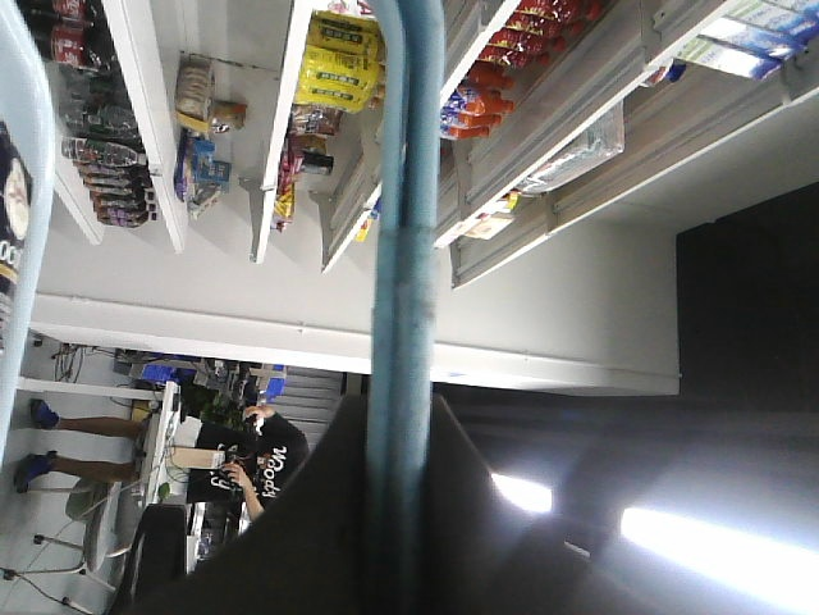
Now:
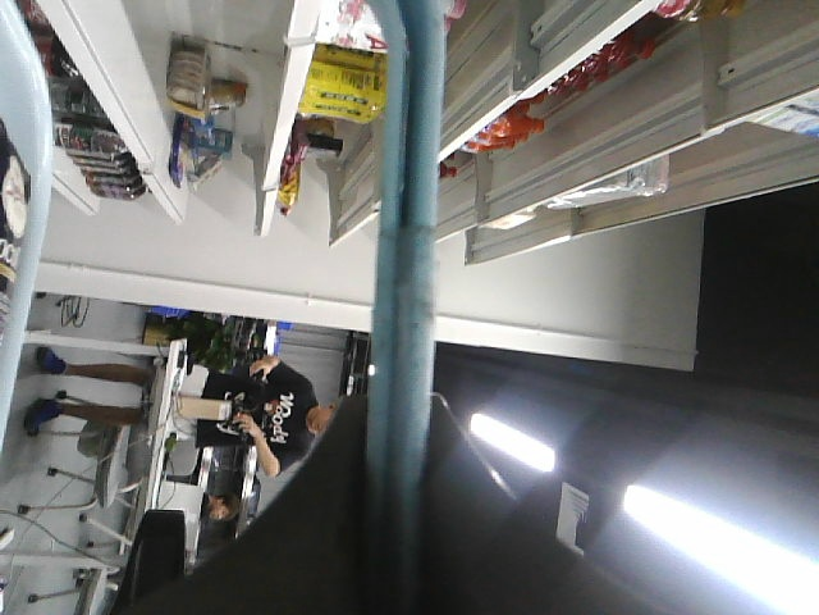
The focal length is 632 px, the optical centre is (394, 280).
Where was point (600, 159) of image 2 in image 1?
[564, 124]
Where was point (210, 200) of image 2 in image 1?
[208, 233]
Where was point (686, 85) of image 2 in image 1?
[629, 38]
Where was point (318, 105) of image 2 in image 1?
[314, 90]
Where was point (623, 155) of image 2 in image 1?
[583, 113]
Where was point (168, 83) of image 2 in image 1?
[176, 98]
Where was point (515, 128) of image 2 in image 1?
[488, 109]
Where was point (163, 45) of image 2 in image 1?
[173, 63]
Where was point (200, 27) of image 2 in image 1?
[206, 46]
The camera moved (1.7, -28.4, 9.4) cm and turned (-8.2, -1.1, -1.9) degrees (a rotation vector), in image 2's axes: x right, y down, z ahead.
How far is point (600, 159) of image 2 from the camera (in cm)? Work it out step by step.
In image 1: (564, 124)
Lens distortion: small
Corrected for the turn = (564, 124) rotated by (8.2, 1.1, 1.9) degrees = (592, 29)
Parallax in y = 29 - 159 = -130 px
Pixels from centre = 29 - 280 = -251 px
Depth = (focal length × move down - pixels from centre × move ahead) / parallax = (632 × (-28.4) - (-251) × 9.4) / (-130) = (-17948.8 - (-2359.4)) / (-130) = -15589.4 / (-130) = 119.9 cm
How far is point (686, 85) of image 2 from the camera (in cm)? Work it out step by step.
In image 1: (629, 38)
Lens distortion: small
Corrected for the turn = (629, 38) rotated by (8.2, 1.1, 1.9) degrees = (670, -66)
Parallax in y = -66 - 85 = -151 px
Pixels from centre = -66 - 280 = -346 px
Depth = (focal length × move down - pixels from centre × move ahead) / parallax = (632 × (-28.4) - (-346) × 9.4) / (-151) = (-17948.8 - (-3252.4)) / (-151) = -14696.4 / (-151) = 97.3 cm
